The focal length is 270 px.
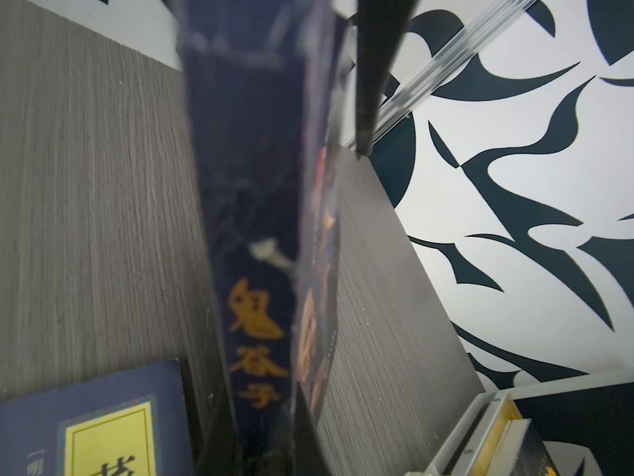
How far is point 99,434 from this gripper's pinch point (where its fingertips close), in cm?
7.4

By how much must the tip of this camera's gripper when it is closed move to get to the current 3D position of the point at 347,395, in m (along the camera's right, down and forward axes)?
(0.039, 0.071, 0.135)

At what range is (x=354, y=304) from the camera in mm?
297

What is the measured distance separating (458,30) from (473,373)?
1.648 ft

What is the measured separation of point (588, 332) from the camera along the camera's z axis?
1.344 ft

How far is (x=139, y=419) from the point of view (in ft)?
0.339

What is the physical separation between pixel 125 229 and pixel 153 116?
4.35 inches

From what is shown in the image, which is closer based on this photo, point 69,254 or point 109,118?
point 69,254

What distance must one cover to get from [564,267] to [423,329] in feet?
0.701

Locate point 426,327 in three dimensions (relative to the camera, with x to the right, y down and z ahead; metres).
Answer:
(0.145, 0.115, 0.393)

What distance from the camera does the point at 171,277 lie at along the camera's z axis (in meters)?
0.159

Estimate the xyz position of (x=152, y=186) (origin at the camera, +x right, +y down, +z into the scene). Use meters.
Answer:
(-0.120, -0.035, 0.179)

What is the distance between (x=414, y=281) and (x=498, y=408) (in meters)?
0.166

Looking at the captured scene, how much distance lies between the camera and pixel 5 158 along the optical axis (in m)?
0.120

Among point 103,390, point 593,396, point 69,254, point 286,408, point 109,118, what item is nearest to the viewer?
point 286,408

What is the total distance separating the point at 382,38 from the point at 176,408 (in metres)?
0.152

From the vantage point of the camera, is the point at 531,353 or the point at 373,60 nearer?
the point at 373,60

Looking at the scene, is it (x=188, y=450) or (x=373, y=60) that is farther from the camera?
(x=188, y=450)

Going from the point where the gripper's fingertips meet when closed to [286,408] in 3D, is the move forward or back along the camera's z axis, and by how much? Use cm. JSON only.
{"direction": "back", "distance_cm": 3.6}

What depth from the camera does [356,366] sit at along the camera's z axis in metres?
0.252

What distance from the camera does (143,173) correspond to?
0.583 ft

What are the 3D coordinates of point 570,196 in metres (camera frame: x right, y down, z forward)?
(0.340, -0.053, 0.425)

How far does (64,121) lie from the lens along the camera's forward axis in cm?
15.1

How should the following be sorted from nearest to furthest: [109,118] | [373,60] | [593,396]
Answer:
1. [373,60]
2. [109,118]
3. [593,396]

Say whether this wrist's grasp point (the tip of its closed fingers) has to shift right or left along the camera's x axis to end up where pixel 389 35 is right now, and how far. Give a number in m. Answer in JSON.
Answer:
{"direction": "right", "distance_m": 0.034}

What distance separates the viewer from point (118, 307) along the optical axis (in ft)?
0.429

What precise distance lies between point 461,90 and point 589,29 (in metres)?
0.143
